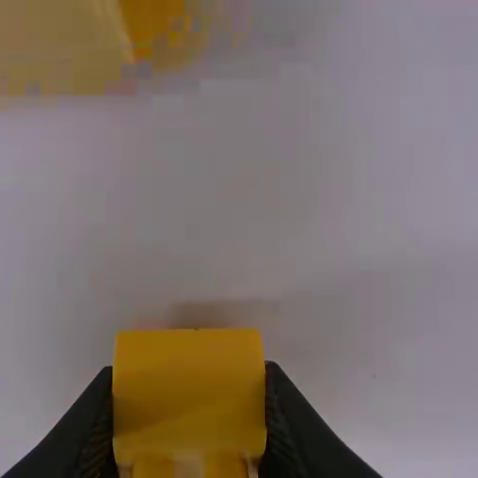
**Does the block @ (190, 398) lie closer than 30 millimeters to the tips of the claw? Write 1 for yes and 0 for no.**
1

